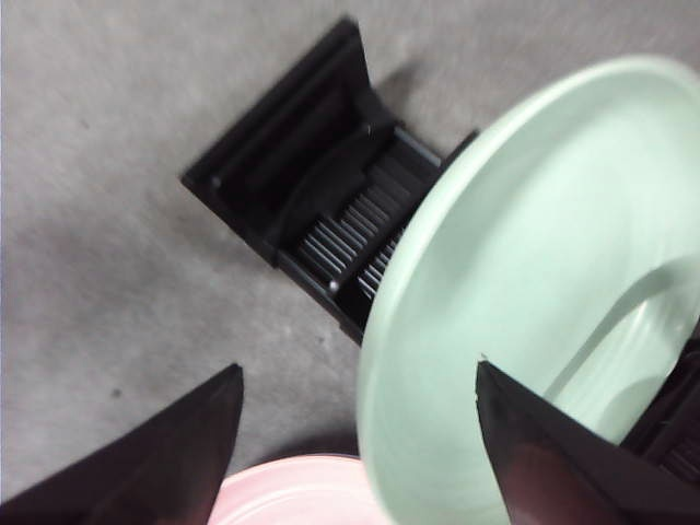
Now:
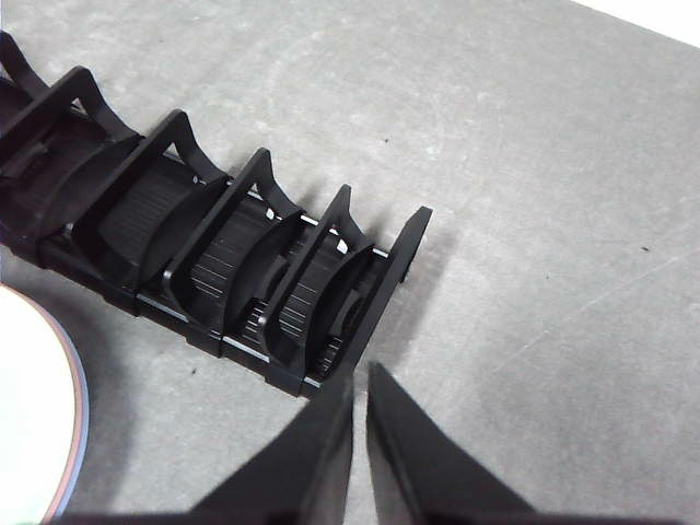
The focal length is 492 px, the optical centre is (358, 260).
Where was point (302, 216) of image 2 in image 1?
out of view
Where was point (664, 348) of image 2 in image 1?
out of view
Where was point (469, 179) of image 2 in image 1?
out of view
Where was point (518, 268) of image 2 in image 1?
out of view
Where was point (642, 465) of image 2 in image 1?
out of view
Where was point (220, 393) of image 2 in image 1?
out of view
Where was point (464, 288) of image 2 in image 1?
out of view
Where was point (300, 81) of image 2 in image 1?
out of view
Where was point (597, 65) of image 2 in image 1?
out of view
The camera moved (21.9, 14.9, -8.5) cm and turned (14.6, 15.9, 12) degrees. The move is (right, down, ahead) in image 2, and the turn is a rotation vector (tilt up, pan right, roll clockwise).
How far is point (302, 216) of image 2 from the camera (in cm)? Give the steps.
Same point in image 1: out of view, so can't triangulate
Depth by eye ≈ 35.0 cm
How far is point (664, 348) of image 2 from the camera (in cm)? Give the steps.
Same point in image 1: out of view, so can't triangulate
Depth by eye ≈ 35.1 cm
